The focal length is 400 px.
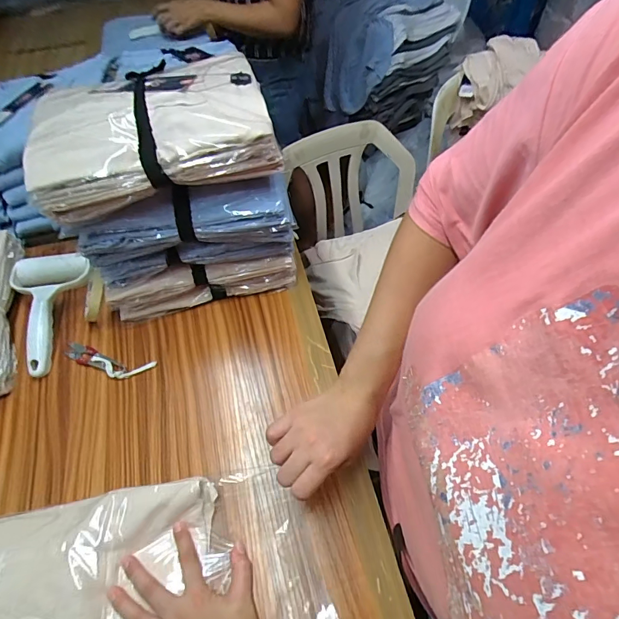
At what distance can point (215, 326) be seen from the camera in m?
0.575

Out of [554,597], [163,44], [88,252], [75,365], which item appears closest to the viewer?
[554,597]

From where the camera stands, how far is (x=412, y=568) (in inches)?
14.05

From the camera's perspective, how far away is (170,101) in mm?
424

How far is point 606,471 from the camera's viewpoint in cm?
15.3

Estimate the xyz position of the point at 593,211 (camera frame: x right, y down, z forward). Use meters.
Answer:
(0.128, -0.044, 0.180)

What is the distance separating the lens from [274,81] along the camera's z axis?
1094 millimetres

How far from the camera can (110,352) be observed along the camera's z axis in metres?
0.554

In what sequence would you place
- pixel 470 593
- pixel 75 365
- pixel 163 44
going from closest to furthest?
pixel 470 593
pixel 75 365
pixel 163 44

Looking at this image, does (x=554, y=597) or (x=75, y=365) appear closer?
(x=554, y=597)

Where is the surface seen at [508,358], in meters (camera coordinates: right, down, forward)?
(0.101, 0.025, 0.203)

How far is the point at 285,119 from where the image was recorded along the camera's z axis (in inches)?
46.32

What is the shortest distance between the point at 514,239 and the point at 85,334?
0.575m

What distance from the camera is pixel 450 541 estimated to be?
0.652ft

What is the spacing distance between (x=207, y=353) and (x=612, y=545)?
1.575 ft

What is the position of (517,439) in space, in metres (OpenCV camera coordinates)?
(0.100, 0.063, 0.194)

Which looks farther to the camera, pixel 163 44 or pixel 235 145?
pixel 163 44

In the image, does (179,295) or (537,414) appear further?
(179,295)

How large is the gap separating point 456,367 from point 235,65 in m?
0.446

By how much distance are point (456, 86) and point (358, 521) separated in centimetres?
114.0

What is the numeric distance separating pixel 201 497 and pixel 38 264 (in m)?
0.425

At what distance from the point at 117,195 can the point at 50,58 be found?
1.007 metres

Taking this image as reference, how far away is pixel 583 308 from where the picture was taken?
177mm
